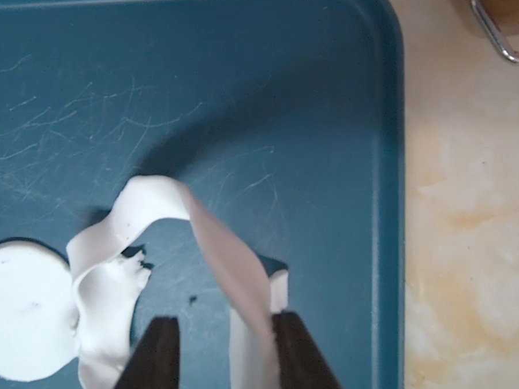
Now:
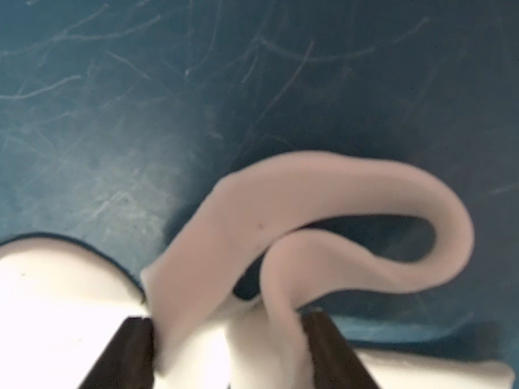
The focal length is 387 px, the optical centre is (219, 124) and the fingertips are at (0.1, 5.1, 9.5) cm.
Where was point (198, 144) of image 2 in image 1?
[99, 174]
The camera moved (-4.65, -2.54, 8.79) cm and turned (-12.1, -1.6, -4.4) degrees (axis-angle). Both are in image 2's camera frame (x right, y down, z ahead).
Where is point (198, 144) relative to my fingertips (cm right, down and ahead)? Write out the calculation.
Same point in image 1: (99, 174)
Lens distortion: small
Corrected for the turn = (99, 174) rotated by (12.1, 1.6, 4.4) degrees = (111, 83)
Shift in x = 111 - 198 = -87 px
Pixels from centre = 111 - 219 = -108 px
Depth = (focal length × move right - pixels from centre × move ahead) / shift = (387 × (-4.65) - (-108) × 8.79) / (-87) = (-1799.55 - (-949.32)) / (-87) = -850.23 / (-87) = 9.8 cm
Right of the camera = (x - centre x) × depth / focal length = (198 - 219) × 9.8 / 387 = -0.5 cm
Down from the camera = (y - centre y) × depth / focal length = (144 - 124) × 9.8 / 387 = 0.5 cm
Offset = (right, down, depth) - fingertips = (-0.5, 0.5, 9.8) - (0.1, 5.1, 9.5) = (-0.6, -4.6, 0.3) cm
Between the fingers? no
